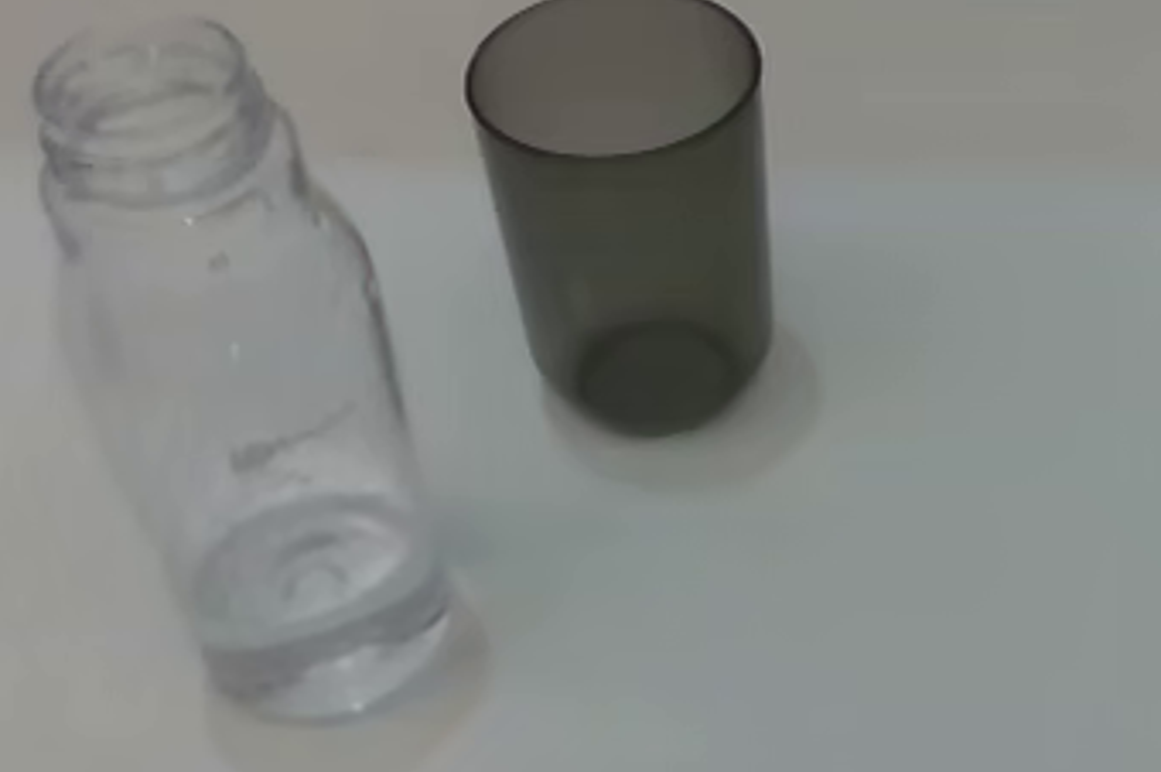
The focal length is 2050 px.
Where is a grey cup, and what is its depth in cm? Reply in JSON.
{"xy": [609, 97], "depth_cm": 51.9}
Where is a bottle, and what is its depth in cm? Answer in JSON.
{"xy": [223, 326], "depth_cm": 38.5}
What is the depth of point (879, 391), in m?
0.54
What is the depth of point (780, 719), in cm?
46.8
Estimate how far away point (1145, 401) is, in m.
0.54
